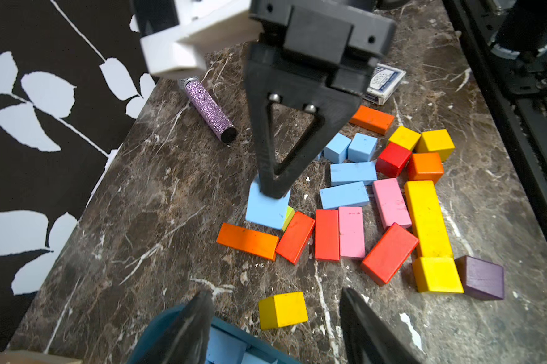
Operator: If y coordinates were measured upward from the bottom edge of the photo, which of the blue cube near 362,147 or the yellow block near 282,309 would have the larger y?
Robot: The blue cube.
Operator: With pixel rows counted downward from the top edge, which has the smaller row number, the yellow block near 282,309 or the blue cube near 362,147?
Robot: The blue cube.
